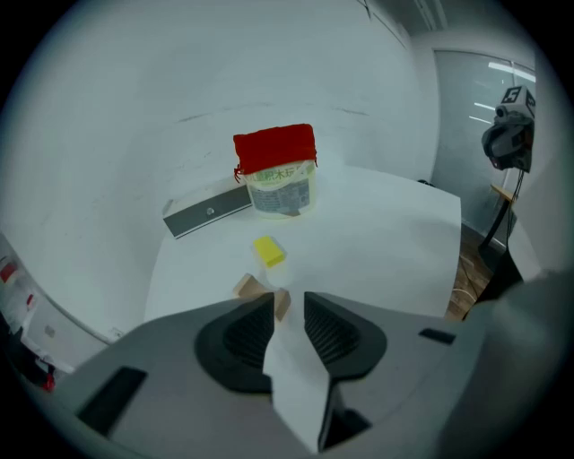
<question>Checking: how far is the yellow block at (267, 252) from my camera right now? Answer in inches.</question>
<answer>~8.1 inches</answer>
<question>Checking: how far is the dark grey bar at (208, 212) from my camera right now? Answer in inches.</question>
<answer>~12.6 inches</answer>
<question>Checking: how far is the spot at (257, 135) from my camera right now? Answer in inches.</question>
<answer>~8.1 inches</answer>
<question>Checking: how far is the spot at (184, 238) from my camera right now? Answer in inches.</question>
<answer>~11.6 inches</answer>
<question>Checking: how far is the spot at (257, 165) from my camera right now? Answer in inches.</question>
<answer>~9.3 inches</answer>
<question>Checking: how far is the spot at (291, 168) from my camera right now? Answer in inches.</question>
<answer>~9.6 inches</answer>
